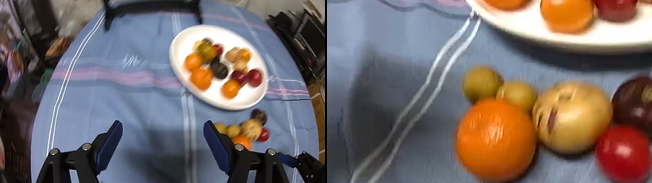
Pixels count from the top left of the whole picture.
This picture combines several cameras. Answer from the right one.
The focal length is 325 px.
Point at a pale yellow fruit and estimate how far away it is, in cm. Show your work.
Location: (572, 118)
Opposite edges: (536, 130), (610, 105)
Span in the image = sqrt((610 - 536)^2 + (130 - 105)^2) = 78 px
Actual span ≈ 4.3 cm
Distance = focal length * actual span / span in the image = 325 * 4.3 / 78 = 17.9 cm
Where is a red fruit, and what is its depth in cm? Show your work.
Location: (624, 156)
Opposite edges: (599, 139), (651, 173)
Span in the image = sqrt((651 - 599)^2 + (173 - 139)^2) = 62 px
Actual span ≈ 3.3 cm
Distance = focal length * actual span / span in the image = 325 * 3.3 / 62 = 17.3 cm
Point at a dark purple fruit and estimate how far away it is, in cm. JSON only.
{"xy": [646, 106], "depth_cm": 17.7}
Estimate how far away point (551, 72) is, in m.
0.228
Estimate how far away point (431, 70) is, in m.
0.251
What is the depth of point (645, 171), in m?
0.160
